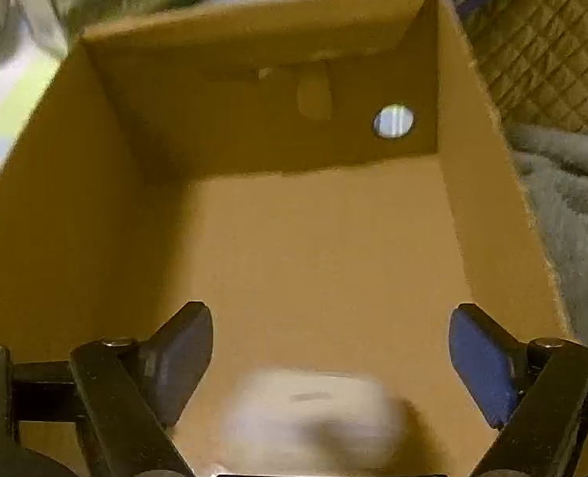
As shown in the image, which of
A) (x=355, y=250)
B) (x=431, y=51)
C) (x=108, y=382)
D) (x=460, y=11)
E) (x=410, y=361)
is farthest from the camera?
(x=460, y=11)

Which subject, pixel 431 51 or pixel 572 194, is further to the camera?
pixel 572 194

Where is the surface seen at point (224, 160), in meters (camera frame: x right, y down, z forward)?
(-0.046, -0.051, 0.388)

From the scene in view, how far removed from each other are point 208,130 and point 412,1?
15.1 centimetres

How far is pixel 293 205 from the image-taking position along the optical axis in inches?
14.84

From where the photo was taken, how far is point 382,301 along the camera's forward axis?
1.058 feet

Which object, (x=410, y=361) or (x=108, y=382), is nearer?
(x=108, y=382)

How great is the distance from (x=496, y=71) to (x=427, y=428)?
0.467m

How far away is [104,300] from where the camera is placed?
0.330 metres

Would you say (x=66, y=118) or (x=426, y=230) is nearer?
(x=66, y=118)

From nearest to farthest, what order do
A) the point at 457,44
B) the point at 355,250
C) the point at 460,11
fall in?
the point at 457,44, the point at 355,250, the point at 460,11

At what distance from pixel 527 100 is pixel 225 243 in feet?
1.457

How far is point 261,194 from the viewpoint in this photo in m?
0.386

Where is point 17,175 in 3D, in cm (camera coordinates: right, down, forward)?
(-12.9, -2.7, 25.3)

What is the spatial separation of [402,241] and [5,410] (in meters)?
0.293

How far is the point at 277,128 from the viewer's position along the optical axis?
0.367m

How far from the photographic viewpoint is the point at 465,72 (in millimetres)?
250

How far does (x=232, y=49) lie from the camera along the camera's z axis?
1.057 ft

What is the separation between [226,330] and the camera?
1.070 ft

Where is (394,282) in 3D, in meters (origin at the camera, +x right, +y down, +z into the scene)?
(0.056, 0.025, 0.328)

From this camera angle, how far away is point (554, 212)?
58.9cm

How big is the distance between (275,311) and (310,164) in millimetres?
110

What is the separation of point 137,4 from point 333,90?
29.1 centimetres
